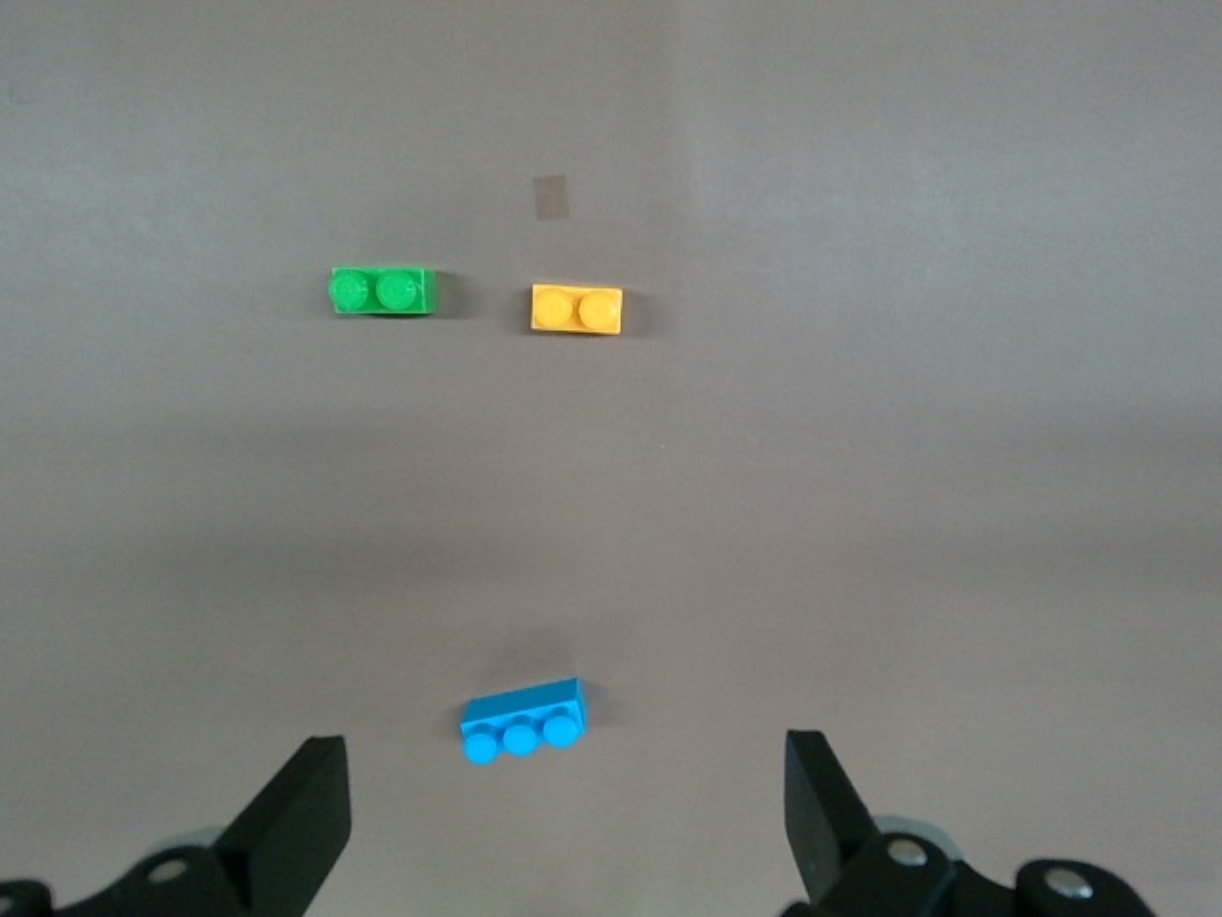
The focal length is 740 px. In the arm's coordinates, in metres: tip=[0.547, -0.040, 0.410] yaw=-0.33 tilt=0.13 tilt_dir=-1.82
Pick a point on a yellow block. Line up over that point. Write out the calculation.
Yellow block: at (583, 310)
Going straight down, the gripper lands at: (596, 428)
Gap right in the picture ≈ -0.005 m
Gap up in the picture ≈ 0.089 m
Picture right, in the arm's axes = (cos(yaw), sin(yaw)) = (cos(-0.33), sin(-0.33)) = (0.946, -0.324)
Picture up, in the arm's axes = (-sin(yaw), cos(yaw)) = (0.324, 0.946)
Move = gap right * picture right + gap up * picture up = -0.005 * (0.946, -0.324) + 0.089 * (0.324, 0.946) = (0.024, 0.086) m
Goal = tip + move = (0.547, -0.040) + (0.024, 0.086) = (0.571, 0.046) m
Distance to move = sqrt(0.024^2 + 0.086^2) = 0.089 m
Lined up before the move (within 0.02 m)? 0.089 >= 0.02, so no
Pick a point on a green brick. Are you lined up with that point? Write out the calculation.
Green brick: at (363, 291)
Going straight down, the gripper lands at: (596, 428)
Gap right in the picture ≈ -0.153 m
Gap up in the picture ≈ 0.106 m
Picture right, in the arm's axes = (cos(yaw), sin(yaw)) = (cos(-0.33), sin(-0.33)) = (0.946, -0.324)
Picture up, in the arm's axes = (-sin(yaw), cos(yaw)) = (0.324, 0.946)
Move = gap right * picture right + gap up * picture up = -0.153 * (0.946, -0.324) + 0.106 * (0.324, 0.946) = (-0.110, 0.150) m
Goal = tip + move = (0.547, -0.040) + (-0.110, 0.150) = (0.437, 0.110) m
Distance to move = sqrt((-0.110)^2 + 0.150^2) = 0.186 m
Lined up (within 0.02 m)? 0.186 >= 0.02, so no
